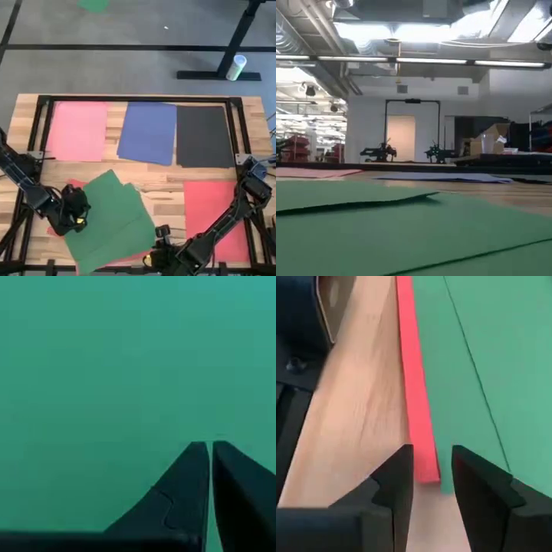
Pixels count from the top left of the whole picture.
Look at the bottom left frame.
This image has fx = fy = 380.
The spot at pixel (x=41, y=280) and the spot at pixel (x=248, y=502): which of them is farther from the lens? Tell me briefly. The spot at pixel (x=41, y=280), I'd say.
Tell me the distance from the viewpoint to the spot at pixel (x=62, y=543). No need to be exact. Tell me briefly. Roughly 4 cm from the viewpoint.
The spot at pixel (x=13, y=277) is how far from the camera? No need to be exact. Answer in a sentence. The depth is 14 cm.
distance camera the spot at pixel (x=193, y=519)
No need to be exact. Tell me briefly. Approximately 6 cm.
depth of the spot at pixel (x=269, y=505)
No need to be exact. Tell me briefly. Around 7 cm.
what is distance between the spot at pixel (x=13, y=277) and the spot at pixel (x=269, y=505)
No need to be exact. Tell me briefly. Looks like 12 cm.
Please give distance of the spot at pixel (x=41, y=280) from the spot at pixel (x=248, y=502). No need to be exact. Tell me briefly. Estimated: 11 cm.
